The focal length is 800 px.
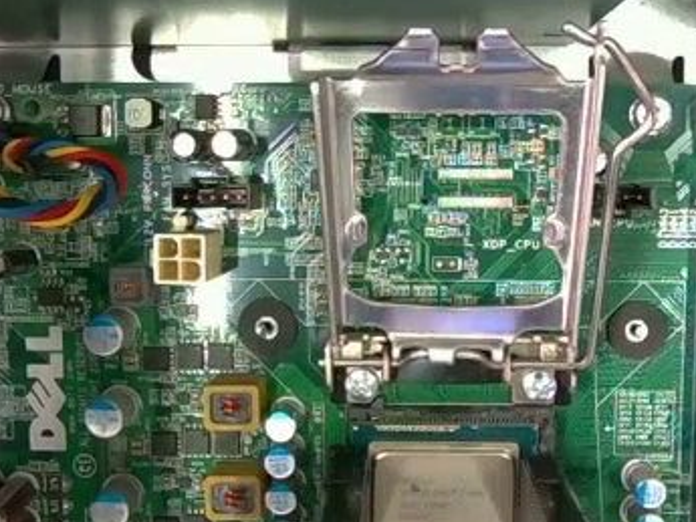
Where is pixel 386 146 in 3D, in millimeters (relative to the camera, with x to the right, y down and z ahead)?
(8, -23, 159)

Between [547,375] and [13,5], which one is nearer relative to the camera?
[13,5]

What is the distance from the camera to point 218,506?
0.164 m

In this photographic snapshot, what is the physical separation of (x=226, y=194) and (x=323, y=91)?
1.41 inches

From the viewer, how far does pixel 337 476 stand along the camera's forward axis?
0.151 metres

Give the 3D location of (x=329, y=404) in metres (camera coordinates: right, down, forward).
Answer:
(-0.003, 0.029, 0.166)

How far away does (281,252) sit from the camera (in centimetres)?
16.3

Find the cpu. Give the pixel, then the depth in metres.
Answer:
(442, 516), 0.159 metres

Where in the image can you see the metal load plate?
(458,89)

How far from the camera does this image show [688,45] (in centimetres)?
15.8

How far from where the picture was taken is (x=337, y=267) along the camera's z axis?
0.154 metres

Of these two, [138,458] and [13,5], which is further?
[138,458]

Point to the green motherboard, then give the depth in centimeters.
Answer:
[35, 337], 17.1 centimeters

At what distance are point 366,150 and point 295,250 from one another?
0.081 ft

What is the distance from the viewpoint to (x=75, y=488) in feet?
0.569

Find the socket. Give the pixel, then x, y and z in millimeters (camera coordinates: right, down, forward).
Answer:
(442, 426), at (19, 33, 160)

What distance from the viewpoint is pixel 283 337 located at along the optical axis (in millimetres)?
165

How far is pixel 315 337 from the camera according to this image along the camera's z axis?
0.165 meters

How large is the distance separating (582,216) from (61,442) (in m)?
0.116

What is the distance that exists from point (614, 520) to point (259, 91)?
11.4 cm
